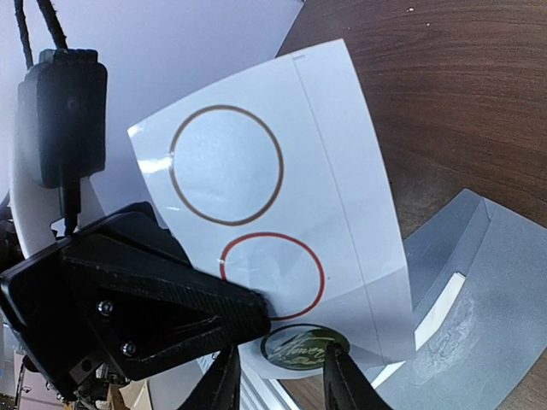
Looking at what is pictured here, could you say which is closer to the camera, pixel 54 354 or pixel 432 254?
pixel 54 354

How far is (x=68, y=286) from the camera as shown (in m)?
0.088

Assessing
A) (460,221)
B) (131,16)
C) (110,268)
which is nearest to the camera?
(110,268)

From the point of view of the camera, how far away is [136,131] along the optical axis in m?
0.075

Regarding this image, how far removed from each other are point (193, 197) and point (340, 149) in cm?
4.2

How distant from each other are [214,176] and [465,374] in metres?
0.223

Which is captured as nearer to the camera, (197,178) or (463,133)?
(197,178)

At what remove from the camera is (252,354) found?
10.1 cm

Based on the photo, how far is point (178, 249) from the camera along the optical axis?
10.1cm

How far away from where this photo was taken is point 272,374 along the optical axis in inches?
4.16

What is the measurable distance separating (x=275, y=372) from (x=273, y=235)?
6.5cm

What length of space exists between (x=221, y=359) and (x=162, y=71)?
62.6cm

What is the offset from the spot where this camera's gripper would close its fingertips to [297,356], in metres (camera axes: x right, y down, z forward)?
(0.006, 0.003, 0.006)

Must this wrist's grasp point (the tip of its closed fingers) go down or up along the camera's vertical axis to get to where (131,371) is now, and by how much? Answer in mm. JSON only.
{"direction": "down", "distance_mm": 17}

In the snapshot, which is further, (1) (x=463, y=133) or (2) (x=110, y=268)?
(1) (x=463, y=133)

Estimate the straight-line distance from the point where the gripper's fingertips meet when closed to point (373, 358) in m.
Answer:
0.037

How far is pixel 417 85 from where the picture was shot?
0.285 metres

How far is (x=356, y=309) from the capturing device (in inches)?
3.35

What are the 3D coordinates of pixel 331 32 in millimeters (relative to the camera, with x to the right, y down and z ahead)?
(99, -314, 466)

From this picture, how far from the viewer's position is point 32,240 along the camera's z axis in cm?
9.6

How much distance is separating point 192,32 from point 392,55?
1.500 feet

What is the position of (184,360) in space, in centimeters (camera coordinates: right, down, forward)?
(-3.5, 5.9, 9.5)

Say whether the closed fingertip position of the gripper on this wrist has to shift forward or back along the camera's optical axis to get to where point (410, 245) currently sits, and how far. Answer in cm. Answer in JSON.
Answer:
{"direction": "forward", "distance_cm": 13.0}

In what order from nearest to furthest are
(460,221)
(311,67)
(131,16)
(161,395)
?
(311,67) < (460,221) < (131,16) < (161,395)

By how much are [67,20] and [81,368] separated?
65.4 cm

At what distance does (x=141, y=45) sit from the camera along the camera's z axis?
1.682 feet

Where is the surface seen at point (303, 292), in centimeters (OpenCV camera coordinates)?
(0.8, 2.7, 8.5)
